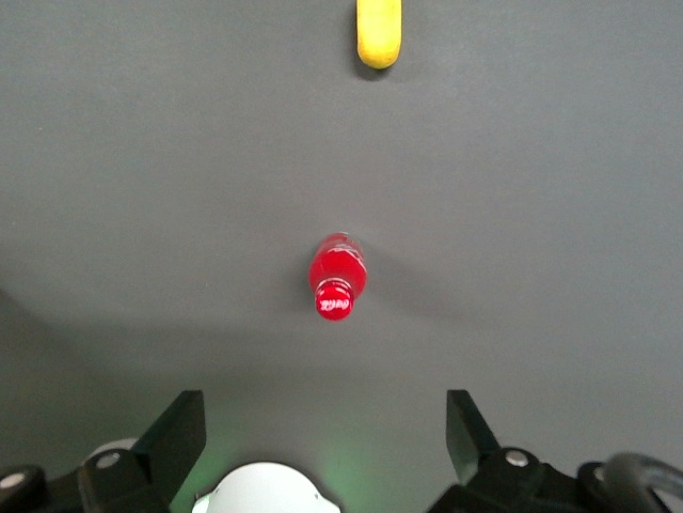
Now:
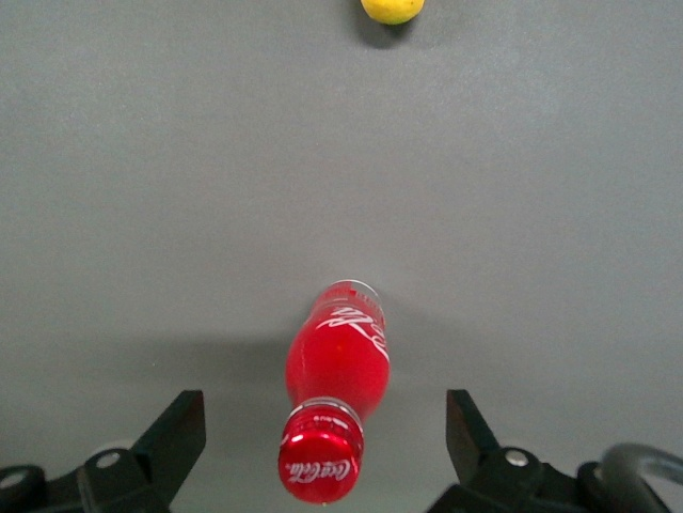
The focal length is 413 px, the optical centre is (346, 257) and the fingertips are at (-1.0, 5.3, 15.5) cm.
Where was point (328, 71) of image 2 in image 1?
[333, 93]
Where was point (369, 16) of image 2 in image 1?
[363, 62]
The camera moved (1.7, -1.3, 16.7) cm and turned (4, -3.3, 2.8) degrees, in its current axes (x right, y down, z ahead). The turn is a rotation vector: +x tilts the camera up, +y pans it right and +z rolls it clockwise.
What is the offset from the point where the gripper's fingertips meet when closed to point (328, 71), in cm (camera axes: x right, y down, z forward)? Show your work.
Same point in image 1: (333, 93)
Lens distortion: small
Corrected for the turn = (333, 93) rotated by (-4, 3.3, -2.8) degrees = (350, 126)
Disparity in y = 126 − 71 = 55 px
Pixels from centre = 126 − 257 = -131 px
Depth = (focal length × move down − pixels from centre × move ahead) ÷ disparity = (413 × (-1.3) − (-131) × 16.7) ÷ 55 = (-536.9 − (-2187.7)) ÷ 55 = 1650.8 ÷ 55 = 30.0 cm
Right of the camera = (x − centre x) × depth ÷ focal length = (328 − 346) × 30.0 ÷ 413 = -1.3 cm
Down from the camera = (y − centre y) × depth ÷ focal length = (71 − 257) × 30.0 ÷ 413 = -13.5 cm
From the fingertips = (right, down, depth) − fingertips = (-1.3, -13.5, 30.0) − (-1.0, 5.3, 15.5) = (-0.3, -18.8, 14.5) cm
Between the fingers? no
